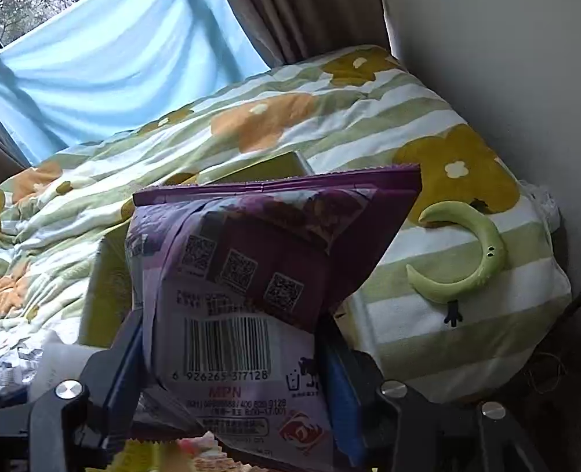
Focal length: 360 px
- In this image, which is closer: the surface at (478, 353) or the surface at (119, 368)? Format: JSON
- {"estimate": "surface at (119, 368)"}
- Please give distance of the surface at (218, 376) from the surface at (119, 368). Give it in millimetres. Format: JSON
- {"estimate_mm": 27}
- From the camera's point of view, is the surface at (132, 109) or the surface at (493, 313) farther away? Format: JSON
- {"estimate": "surface at (132, 109)"}
- Does the camera see the surface at (471, 291) from a shorter distance than the surface at (218, 97)? Format: JSON
- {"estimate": true}
- Please report the distance between the lens and the surface at (218, 376). Give it in millimetres. Format: JSON
- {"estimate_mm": 92}
